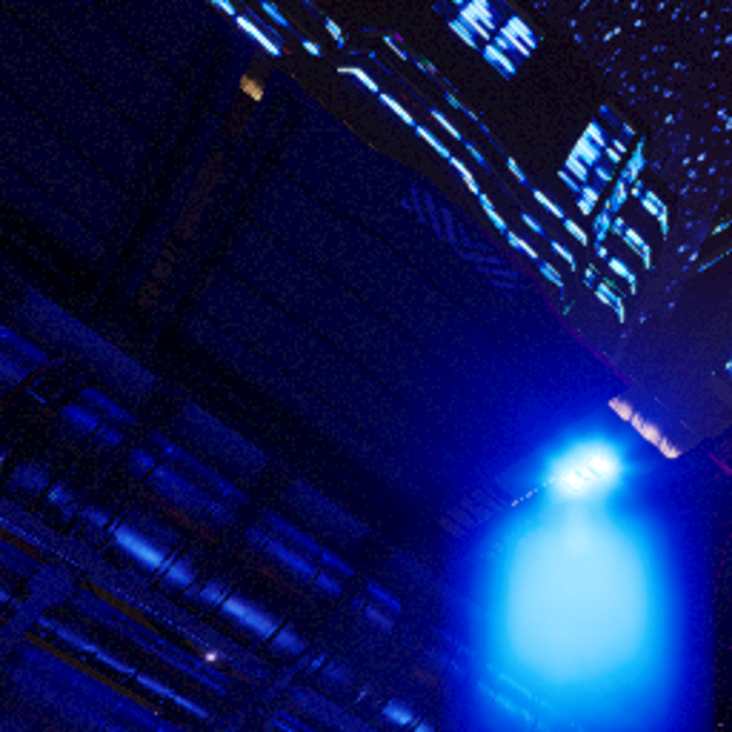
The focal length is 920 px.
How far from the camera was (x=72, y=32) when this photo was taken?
937cm

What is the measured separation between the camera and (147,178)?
9719 millimetres

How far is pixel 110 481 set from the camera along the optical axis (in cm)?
1107

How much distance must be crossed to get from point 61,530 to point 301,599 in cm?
267

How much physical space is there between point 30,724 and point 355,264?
557cm

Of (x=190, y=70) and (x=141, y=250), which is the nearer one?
(x=190, y=70)

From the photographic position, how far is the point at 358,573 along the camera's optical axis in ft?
37.6

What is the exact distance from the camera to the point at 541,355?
355 inches

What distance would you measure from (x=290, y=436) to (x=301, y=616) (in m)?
2.18

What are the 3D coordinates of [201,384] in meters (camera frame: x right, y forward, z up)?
(-1.83, 11.62, -0.31)

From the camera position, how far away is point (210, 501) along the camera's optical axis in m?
11.4

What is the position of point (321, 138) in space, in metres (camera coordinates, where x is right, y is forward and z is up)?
(-0.29, 8.64, 1.88)

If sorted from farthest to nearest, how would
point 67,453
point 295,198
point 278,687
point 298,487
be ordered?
point 298,487 → point 67,453 → point 278,687 → point 295,198

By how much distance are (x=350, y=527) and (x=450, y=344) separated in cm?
339

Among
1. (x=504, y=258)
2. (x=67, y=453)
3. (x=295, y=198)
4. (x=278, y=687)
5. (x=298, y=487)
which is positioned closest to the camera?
(x=504, y=258)

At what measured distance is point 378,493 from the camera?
11.6 meters

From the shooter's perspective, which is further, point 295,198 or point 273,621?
point 273,621

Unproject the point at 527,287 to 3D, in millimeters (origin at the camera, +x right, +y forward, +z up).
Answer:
(1501, 8492, 694)

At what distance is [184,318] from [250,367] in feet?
2.83

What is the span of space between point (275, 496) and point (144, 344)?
8.21ft

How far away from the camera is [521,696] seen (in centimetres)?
1186

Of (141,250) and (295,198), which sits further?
(141,250)

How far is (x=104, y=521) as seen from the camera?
11.1 metres
